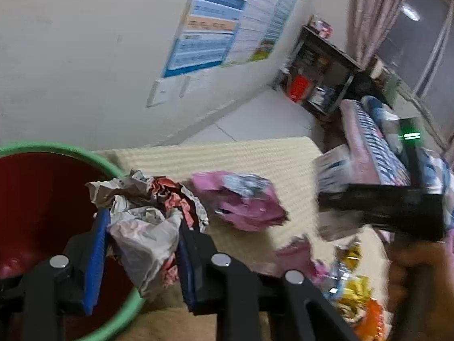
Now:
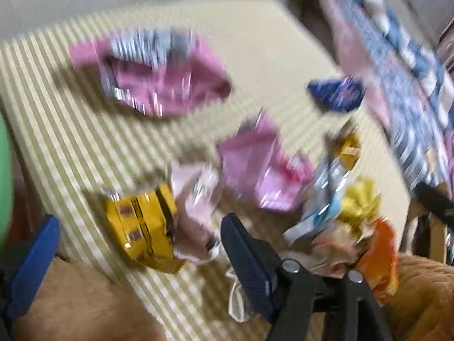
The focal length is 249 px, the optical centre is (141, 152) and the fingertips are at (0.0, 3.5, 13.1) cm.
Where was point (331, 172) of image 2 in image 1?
[339, 271]
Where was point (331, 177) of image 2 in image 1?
[339, 275]
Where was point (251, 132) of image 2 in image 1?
[296, 245]
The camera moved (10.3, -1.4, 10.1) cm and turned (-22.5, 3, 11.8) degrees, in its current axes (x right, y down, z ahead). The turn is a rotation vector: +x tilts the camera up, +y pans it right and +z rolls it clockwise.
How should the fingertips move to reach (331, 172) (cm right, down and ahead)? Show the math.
In image 1: (339, 271)
Lens distortion: too large to triangulate
Estimated depth ≈ 16.6 cm
Right of the camera ≈ 16.1 cm
Down from the camera ≈ 1.7 cm
Offset = (right, down, depth) − fingertips = (16.1, 1.7, 16.6) − (0.0, 3.5, 13.1) = (16.1, -1.8, 3.5) cm
Is that point where the fingertips would close? no
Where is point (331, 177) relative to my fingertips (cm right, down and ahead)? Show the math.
In image 1: (339, 275)
Lens distortion: too large to triangulate
Estimated depth ≈ 16.2 cm
Right of the camera ≈ 15.7 cm
Down from the camera ≈ 2.1 cm
Offset = (right, down, depth) − fingertips = (15.7, 2.1, 16.2) − (0.0, 3.5, 13.1) = (15.7, -1.4, 3.1) cm
Is that point where the fingertips would close? no
